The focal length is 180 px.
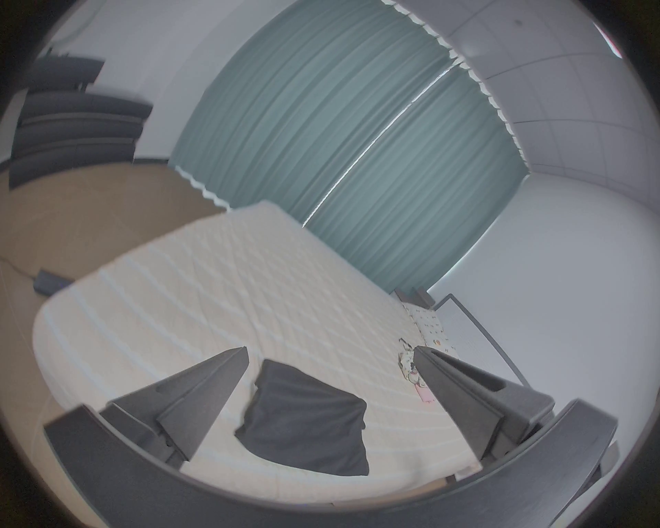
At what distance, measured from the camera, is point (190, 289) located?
0.355 meters

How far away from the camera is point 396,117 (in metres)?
1.276

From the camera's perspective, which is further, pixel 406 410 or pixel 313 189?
pixel 313 189

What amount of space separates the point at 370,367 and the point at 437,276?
188.4 centimetres

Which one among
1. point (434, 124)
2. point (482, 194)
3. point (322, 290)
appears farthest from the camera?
point (482, 194)

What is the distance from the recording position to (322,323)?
631 millimetres

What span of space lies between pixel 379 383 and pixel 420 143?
190.8cm

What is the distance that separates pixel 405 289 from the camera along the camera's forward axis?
2115 mm

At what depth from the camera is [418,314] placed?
156.2 cm

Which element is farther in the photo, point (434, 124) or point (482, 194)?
point (482, 194)

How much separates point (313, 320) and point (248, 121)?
1.777 m

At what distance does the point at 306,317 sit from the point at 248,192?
1498 millimetres

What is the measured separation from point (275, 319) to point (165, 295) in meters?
0.292

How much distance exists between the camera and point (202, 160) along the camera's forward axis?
4.589ft

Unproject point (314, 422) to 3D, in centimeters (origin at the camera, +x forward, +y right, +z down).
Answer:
(29.7, -3.0, 33.2)

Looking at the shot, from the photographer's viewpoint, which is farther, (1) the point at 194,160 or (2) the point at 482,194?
(2) the point at 482,194

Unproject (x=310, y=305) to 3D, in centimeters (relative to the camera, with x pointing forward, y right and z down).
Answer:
(66.5, -6.8, 15.7)

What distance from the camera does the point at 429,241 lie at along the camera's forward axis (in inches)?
71.96

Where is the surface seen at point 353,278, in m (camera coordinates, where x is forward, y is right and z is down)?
(1.301, 0.183, 0.107)

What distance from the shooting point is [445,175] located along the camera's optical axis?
4.933ft

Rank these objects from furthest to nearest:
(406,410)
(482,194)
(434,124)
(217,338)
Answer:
(482,194) → (434,124) → (406,410) → (217,338)

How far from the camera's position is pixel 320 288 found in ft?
2.708

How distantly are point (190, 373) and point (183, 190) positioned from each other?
1929 millimetres
